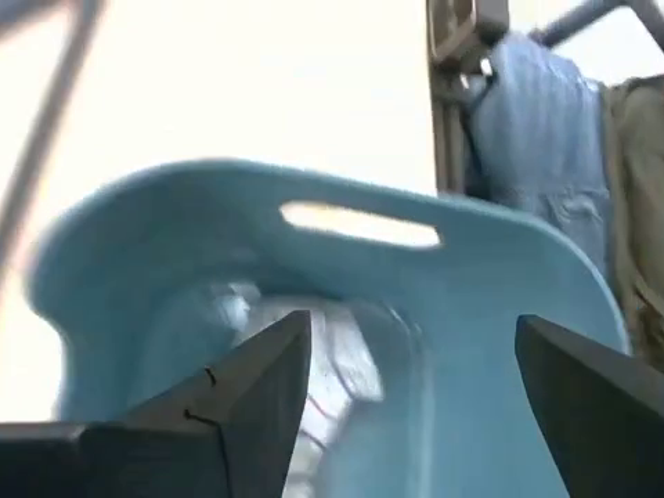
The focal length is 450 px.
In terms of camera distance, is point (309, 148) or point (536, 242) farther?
point (309, 148)

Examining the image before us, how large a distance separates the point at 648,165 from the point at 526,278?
1.119ft

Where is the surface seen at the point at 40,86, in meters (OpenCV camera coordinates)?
(-0.151, -0.085, 0.247)

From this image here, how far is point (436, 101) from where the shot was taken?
32.4cm

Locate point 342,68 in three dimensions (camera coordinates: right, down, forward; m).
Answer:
(0.008, -0.125, 0.312)

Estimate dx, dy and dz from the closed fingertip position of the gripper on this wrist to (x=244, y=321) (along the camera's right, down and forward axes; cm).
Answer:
(-6.3, 1.6, 11.6)

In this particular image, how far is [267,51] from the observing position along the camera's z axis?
295mm

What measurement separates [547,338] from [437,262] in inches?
4.30

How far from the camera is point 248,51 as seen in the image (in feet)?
0.952

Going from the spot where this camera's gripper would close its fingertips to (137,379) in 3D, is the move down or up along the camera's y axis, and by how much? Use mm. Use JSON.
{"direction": "down", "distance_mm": 37}

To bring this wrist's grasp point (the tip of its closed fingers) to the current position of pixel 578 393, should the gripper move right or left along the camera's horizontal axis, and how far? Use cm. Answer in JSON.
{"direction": "right", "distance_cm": 2.4}

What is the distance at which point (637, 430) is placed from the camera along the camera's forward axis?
0.201 feet

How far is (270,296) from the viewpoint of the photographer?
0.231m

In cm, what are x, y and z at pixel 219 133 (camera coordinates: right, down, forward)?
(-6.6, -6.9, 27.4)

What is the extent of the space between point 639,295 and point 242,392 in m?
0.483

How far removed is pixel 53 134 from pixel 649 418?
27.7 centimetres

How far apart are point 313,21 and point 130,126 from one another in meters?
0.143

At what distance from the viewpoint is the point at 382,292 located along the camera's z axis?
23.3 cm

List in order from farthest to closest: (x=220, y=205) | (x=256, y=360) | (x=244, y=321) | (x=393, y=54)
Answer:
1. (x=393, y=54)
2. (x=244, y=321)
3. (x=220, y=205)
4. (x=256, y=360)

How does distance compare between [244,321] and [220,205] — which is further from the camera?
[244,321]

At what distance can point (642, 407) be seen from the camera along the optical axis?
0.196 ft

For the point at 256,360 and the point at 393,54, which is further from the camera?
the point at 393,54

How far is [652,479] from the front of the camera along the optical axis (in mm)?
58

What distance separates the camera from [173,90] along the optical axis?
270 mm

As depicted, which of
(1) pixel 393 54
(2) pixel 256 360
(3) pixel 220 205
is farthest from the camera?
(1) pixel 393 54

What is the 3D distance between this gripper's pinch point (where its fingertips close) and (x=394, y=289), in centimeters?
12.0

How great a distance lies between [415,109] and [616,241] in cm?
25.7
